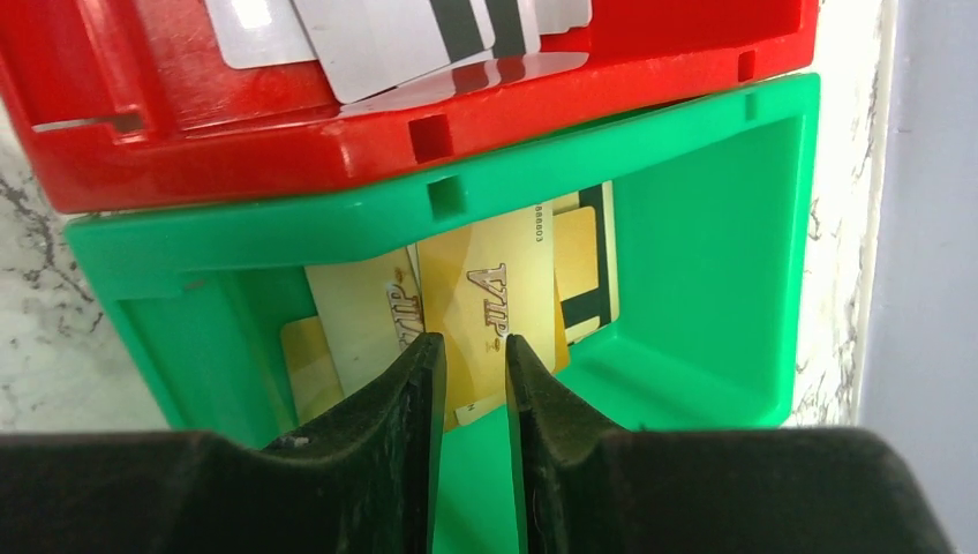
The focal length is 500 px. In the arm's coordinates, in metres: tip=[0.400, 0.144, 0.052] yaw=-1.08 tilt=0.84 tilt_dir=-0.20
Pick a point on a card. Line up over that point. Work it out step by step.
Card: pixel (365, 291)
Spot straight below the gripper: (446, 328)
Offset right in the picture ~ -0.022 m
Offset up in the picture ~ 0.013 m
Picture right, in the arm's axes = (cos(yaw), sin(yaw)) = (cos(-1.08), sin(-1.08)) = (0.471, -0.882)
Picture up, in the arm's axes = (-sin(yaw), cos(yaw)) = (0.882, 0.471)
Move = offset right * picture right + offset up * picture up = -0.022 * (0.471, -0.882) + 0.013 * (0.882, 0.471) = (0.001, 0.026) m
Target = tip + move = (0.400, 0.144) + (0.001, 0.026) = (0.401, 0.170) m
Distance to move = sqrt(0.001**2 + 0.026**2) = 0.026 m
Already lined up (within 0.02 m)? 0.026 >= 0.02, so no
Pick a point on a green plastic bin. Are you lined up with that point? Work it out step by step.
Green plastic bin: pixel (195, 274)
Spot straight below the gripper: (446, 328)
Offset right in the picture ~ -0.069 m
Offset up in the picture ~ 0.034 m
Picture right, in the arm's axes = (cos(yaw), sin(yaw)) = (cos(-1.08), sin(-1.08)) = (0.471, -0.882)
Picture up, in the arm's axes = (-sin(yaw), cos(yaw)) = (0.882, 0.471)
Move = offset right * picture right + offset up * picture up = -0.069 * (0.471, -0.882) + 0.034 * (0.882, 0.471) = (-0.003, 0.077) m
Target = tip + move = (0.400, 0.144) + (-0.003, 0.077) = (0.397, 0.221) m
Distance to move = sqrt((-0.003)**2 + 0.077**2) = 0.077 m
Lined up (within 0.02 m)? 0.077 >= 0.02, so no
